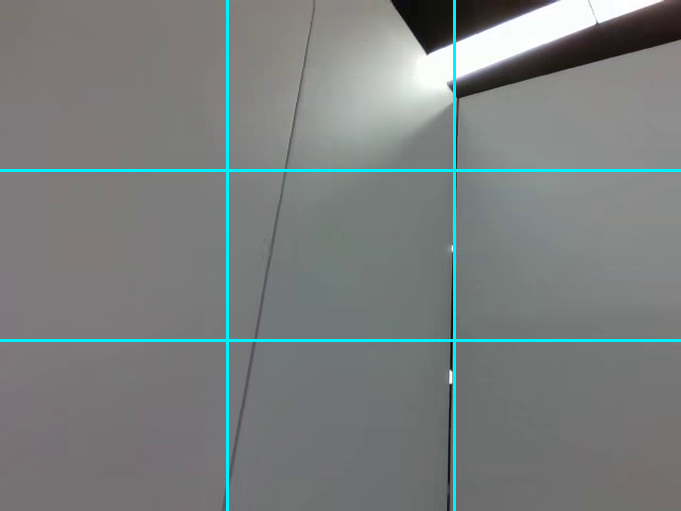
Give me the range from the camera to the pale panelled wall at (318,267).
approximately 26.4 inches

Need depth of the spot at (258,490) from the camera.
approximately 21.1 inches

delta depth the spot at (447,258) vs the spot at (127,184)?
approximately 22.2 inches

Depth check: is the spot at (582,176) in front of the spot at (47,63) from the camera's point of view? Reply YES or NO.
NO

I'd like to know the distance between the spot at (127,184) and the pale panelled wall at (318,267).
approximately 10.1 inches

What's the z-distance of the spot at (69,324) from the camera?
approximately 15.8 inches

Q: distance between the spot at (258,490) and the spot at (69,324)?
approximately 8.8 inches

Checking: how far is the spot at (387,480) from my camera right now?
approximately 29.2 inches

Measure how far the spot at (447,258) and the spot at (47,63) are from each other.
approximately 28.2 inches

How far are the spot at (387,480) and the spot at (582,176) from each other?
approximately 20.7 inches

